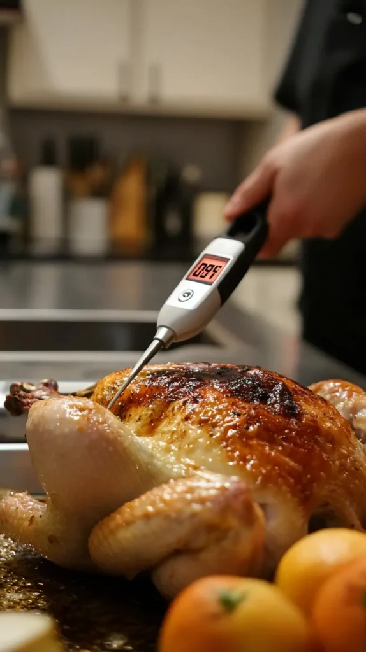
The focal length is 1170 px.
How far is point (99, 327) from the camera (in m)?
1.148
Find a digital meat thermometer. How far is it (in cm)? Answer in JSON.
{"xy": [206, 286], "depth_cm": 80.8}
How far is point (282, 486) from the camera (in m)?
0.719
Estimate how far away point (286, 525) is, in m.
0.716
